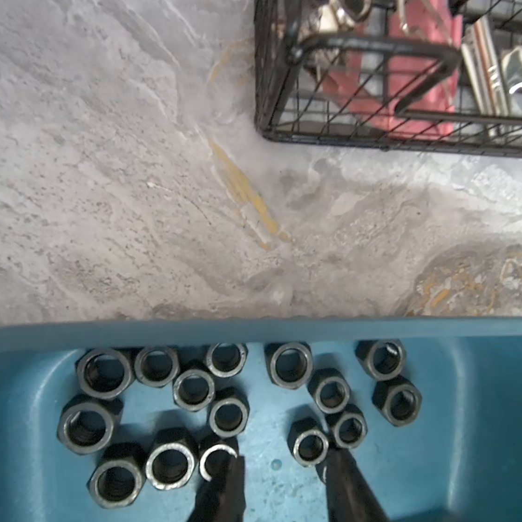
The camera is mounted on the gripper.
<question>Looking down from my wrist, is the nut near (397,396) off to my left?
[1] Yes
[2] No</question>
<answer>[2]</answer>
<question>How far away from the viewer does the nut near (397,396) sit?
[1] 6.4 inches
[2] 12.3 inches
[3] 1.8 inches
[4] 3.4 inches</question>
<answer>[1]</answer>
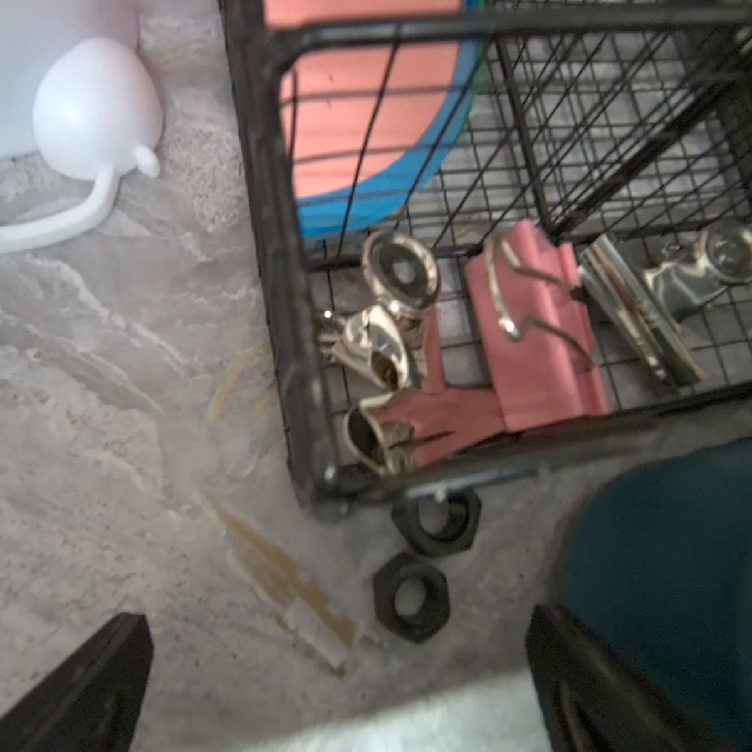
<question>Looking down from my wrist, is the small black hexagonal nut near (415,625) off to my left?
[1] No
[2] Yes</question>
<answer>[1]</answer>
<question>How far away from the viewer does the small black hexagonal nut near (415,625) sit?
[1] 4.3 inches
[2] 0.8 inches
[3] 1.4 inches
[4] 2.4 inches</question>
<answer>[1]</answer>
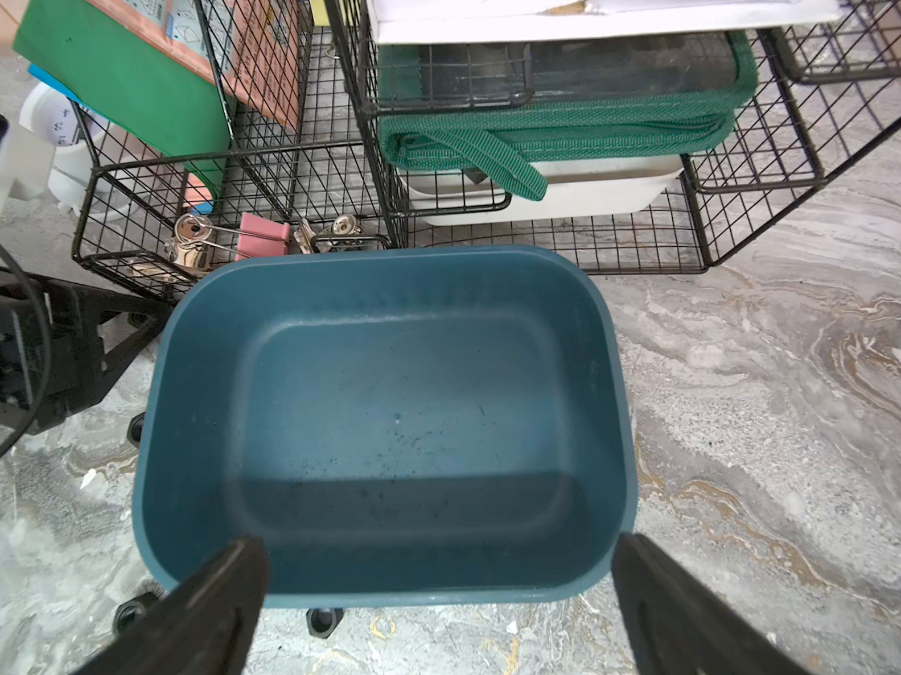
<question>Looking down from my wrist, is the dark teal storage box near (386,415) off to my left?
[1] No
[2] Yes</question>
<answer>[2]</answer>
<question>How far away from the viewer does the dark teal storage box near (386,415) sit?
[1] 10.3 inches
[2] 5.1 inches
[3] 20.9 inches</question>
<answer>[1]</answer>
